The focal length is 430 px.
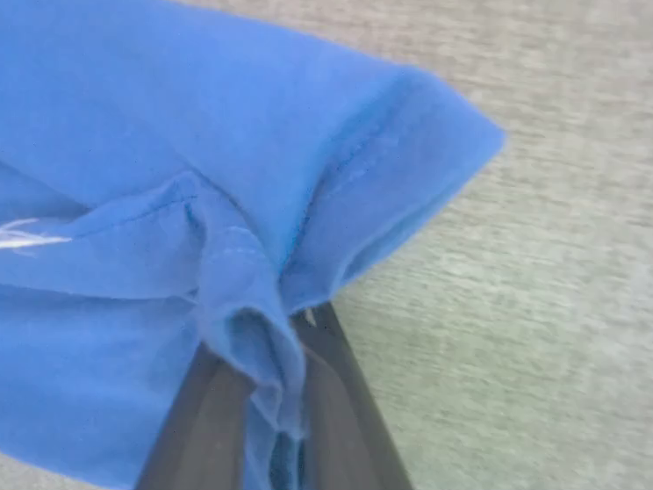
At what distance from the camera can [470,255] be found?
97 millimetres

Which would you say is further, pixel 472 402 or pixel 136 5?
pixel 472 402

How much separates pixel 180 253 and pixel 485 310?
0.067m

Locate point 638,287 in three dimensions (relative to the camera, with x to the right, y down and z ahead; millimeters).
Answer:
(62, 8, 96)

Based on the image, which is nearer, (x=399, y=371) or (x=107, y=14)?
(x=107, y=14)

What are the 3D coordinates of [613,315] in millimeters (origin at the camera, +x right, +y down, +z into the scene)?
(58, 14, 98)

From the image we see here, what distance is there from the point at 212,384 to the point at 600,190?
82mm

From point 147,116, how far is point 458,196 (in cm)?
6.7

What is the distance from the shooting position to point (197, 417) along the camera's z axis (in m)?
0.062

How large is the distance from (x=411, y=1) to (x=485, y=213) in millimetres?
45

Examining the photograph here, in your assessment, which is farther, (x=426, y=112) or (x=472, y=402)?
(x=472, y=402)

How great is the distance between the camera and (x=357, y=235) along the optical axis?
86 millimetres

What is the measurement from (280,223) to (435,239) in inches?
1.32

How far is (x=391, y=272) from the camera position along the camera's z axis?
9.9cm

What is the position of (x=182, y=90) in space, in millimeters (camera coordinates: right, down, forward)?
(-29, -31, 83)

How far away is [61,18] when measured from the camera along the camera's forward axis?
79mm

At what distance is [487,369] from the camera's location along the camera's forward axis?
103 mm

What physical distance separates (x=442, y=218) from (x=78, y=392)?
10.2 centimetres

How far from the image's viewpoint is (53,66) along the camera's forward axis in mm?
83

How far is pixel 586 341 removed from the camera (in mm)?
100

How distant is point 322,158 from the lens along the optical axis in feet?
0.277
